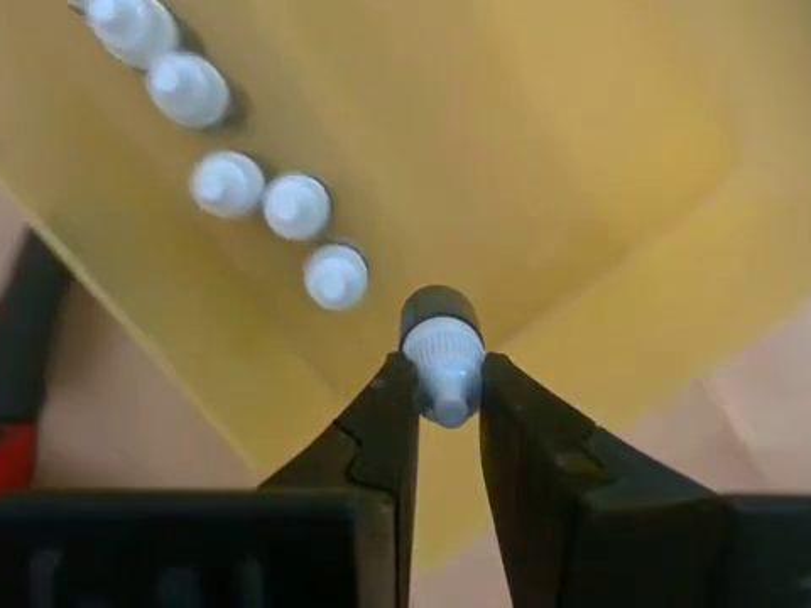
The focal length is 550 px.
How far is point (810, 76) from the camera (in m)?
0.182
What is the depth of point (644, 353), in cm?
14.6
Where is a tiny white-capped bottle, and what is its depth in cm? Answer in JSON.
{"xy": [134, 26], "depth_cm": 12.7}
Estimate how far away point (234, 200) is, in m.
0.137
